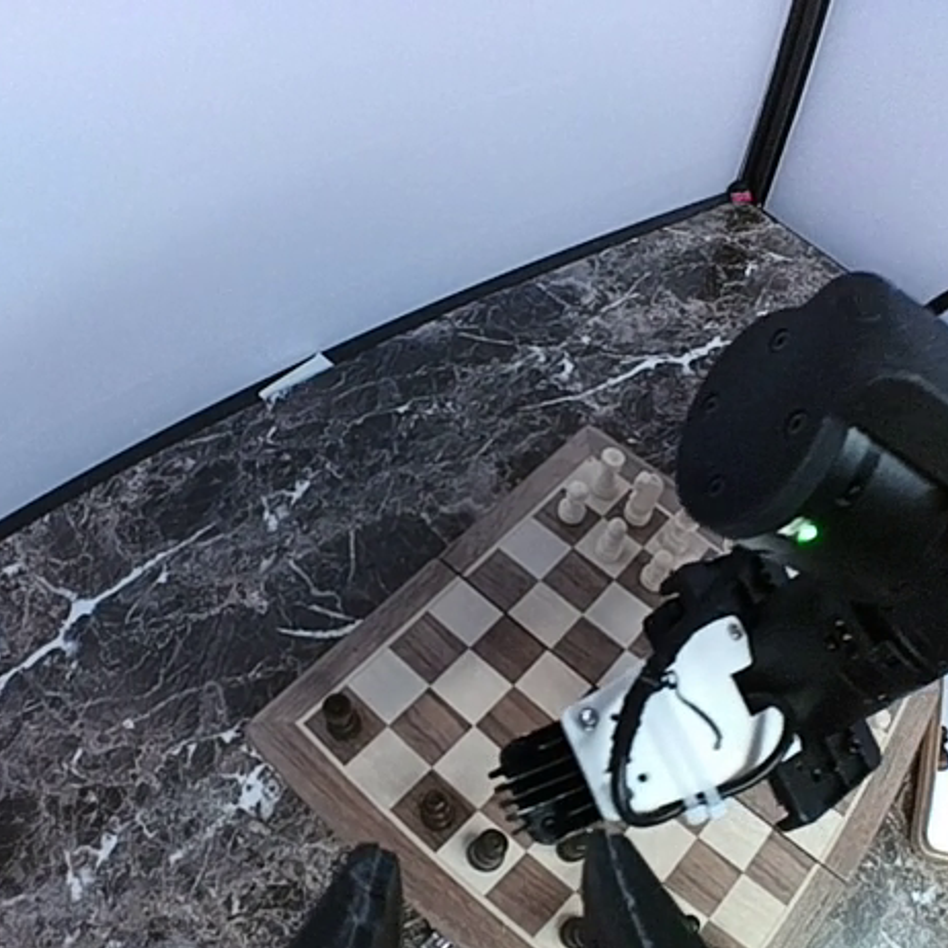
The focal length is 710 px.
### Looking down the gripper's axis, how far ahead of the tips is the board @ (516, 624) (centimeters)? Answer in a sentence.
Depth-wise, along the approach, the board @ (516, 624) lies in front of the fingers by 25.1 cm.

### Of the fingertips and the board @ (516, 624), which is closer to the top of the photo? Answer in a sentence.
The board @ (516, 624) is nearer the top of the photo than the fingertips.

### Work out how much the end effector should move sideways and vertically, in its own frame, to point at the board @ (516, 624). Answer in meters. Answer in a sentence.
The sideways and vertical offset from the gripper's axis to the board @ (516, 624) is 0.017 m to the right and 0.128 m down.

